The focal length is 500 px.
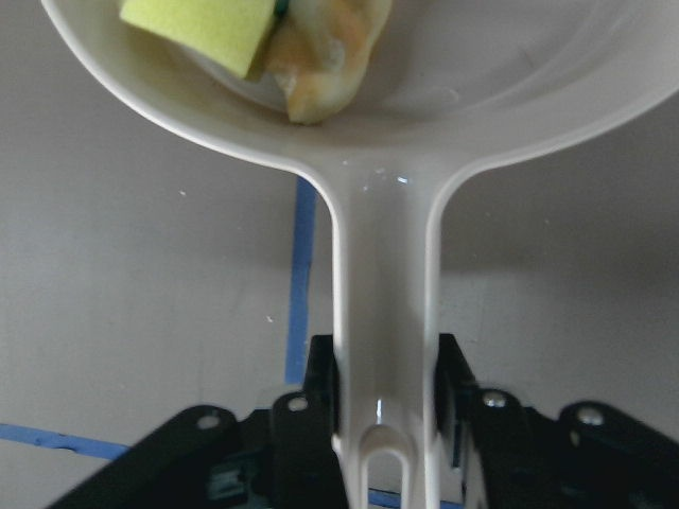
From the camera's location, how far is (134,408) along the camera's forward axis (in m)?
0.267

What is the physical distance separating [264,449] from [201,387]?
0.189 meters

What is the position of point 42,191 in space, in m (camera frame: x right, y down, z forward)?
(-0.158, -0.032, 0.256)

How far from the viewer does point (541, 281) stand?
0.764 feet

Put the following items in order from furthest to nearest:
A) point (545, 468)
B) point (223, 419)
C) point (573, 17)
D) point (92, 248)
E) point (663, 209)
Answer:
1. point (92, 248)
2. point (663, 209)
3. point (573, 17)
4. point (223, 419)
5. point (545, 468)

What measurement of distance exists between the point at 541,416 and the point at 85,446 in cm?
25.9

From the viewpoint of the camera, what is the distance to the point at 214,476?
0.100m

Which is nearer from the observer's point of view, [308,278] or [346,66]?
[346,66]

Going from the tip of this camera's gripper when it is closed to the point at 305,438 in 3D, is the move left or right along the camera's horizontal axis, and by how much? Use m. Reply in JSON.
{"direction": "left", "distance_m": 0.020}

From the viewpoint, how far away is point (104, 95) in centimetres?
24.3

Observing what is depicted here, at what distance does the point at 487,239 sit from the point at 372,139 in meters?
0.093

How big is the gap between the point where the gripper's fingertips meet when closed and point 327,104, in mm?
90

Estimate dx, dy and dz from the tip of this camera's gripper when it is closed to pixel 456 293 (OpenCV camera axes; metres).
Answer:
(0.041, -0.019, 0.079)

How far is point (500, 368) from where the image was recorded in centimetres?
24.1

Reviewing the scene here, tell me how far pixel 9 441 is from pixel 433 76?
0.298 m

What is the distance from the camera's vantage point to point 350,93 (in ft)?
0.545

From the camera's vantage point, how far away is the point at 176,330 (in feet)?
0.848

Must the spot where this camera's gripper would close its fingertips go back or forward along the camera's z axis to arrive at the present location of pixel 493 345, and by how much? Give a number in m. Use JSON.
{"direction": "forward", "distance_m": 0.080}

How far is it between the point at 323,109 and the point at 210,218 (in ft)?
0.346

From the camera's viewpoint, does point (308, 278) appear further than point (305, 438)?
Yes

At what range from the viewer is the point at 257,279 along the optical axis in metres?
0.249

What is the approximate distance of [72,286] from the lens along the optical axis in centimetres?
26.2

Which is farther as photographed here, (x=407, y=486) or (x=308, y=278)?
(x=308, y=278)

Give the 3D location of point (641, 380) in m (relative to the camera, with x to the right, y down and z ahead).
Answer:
(0.138, 0.060, 0.233)

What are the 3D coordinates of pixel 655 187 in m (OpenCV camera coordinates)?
(0.137, -0.029, 0.222)

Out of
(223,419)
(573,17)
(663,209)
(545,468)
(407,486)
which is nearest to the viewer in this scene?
(545,468)

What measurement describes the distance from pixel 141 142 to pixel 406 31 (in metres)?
0.143
